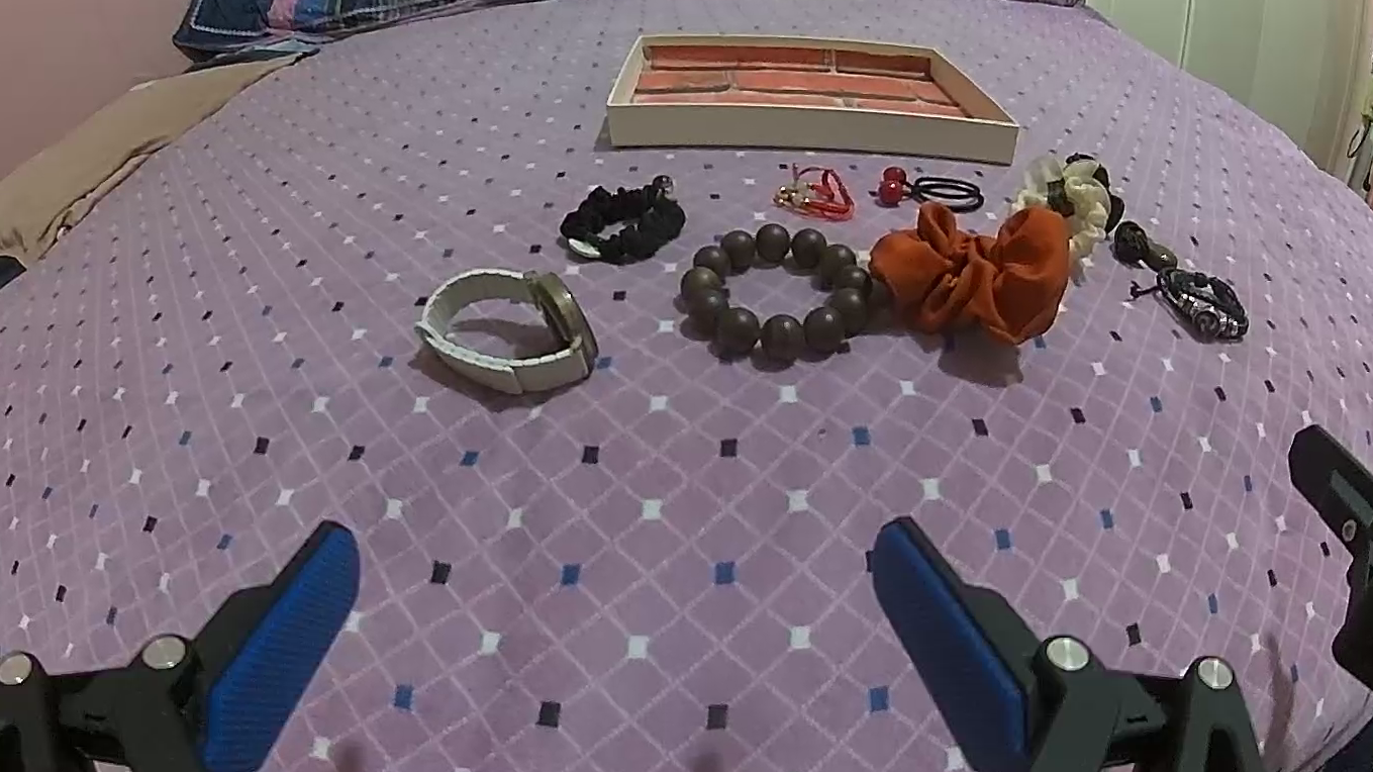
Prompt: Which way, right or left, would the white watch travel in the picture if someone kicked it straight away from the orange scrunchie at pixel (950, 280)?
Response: left

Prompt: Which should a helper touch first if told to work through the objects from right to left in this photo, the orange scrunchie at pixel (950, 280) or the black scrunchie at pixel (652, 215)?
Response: the orange scrunchie

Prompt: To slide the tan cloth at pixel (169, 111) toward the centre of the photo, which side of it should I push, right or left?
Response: left

